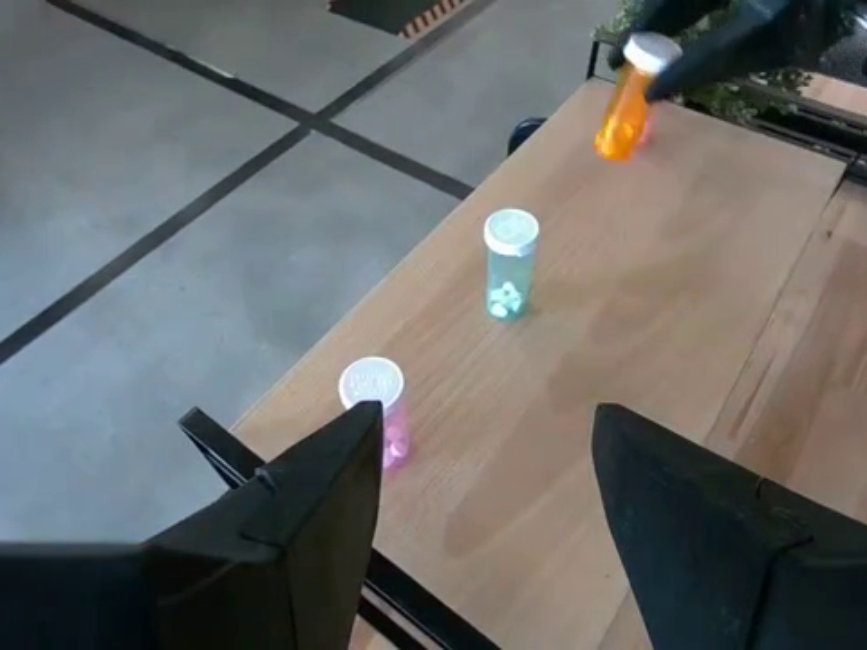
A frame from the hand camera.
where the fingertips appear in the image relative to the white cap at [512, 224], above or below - below
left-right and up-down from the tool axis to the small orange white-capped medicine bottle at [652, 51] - right: 91 mm and up: 87 mm
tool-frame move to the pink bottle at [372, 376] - left: 40 mm, down: 43 mm and forward: 120 mm
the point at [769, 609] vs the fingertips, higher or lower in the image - lower
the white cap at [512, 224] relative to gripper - right: 22 mm, up: 6 mm and forward: 193 mm
